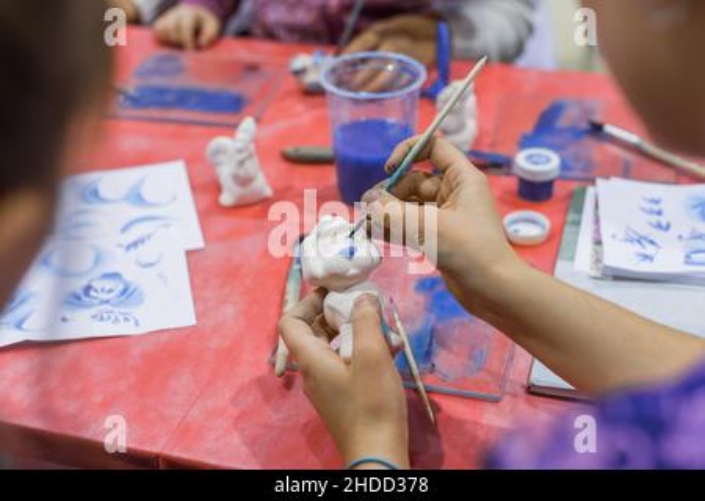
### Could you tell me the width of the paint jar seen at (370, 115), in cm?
7.1 cm

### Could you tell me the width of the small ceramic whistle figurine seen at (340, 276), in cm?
4.9 cm

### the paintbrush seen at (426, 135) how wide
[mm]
5 mm

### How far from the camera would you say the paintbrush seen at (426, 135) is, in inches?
31.8 in

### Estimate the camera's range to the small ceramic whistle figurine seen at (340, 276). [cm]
79.6 cm

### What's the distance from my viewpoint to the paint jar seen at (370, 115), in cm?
95.6 cm

